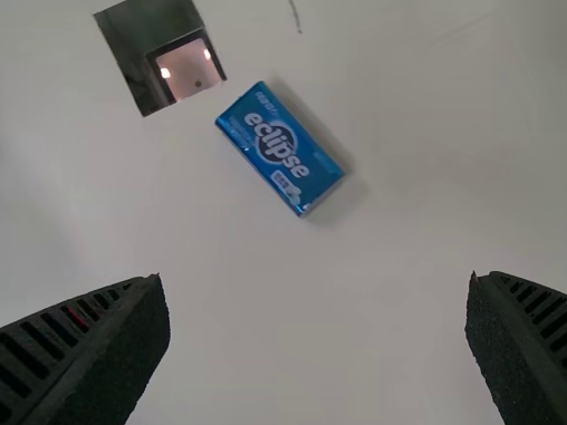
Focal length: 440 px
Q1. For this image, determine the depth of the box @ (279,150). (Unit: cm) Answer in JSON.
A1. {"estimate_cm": 25.5}

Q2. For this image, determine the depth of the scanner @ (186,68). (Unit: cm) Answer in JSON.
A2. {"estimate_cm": 26.6}

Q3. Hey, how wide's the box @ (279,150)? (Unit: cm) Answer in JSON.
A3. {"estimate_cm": 3.6}

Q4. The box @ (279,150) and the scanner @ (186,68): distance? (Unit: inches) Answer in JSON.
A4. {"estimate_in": 3.1}

